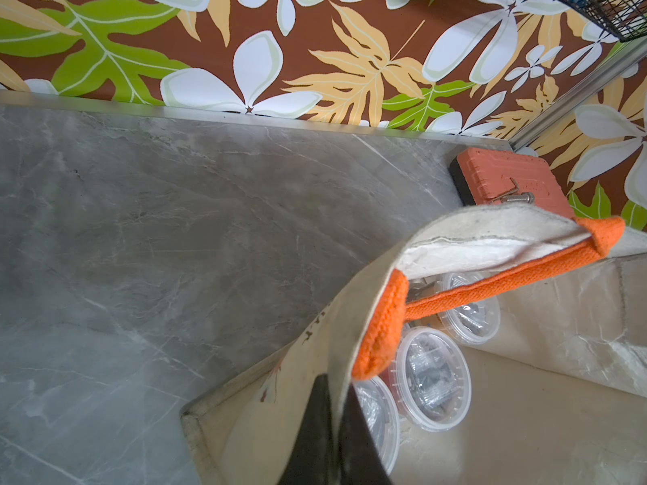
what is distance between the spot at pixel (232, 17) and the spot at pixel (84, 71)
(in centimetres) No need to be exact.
18 centimetres
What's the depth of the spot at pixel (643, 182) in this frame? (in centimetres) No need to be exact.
55 centimetres
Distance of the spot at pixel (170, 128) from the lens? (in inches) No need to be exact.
14 inches
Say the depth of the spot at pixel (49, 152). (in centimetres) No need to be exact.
29 centimetres
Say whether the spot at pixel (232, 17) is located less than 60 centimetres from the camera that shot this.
Yep
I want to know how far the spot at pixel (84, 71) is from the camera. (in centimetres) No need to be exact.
32 centimetres
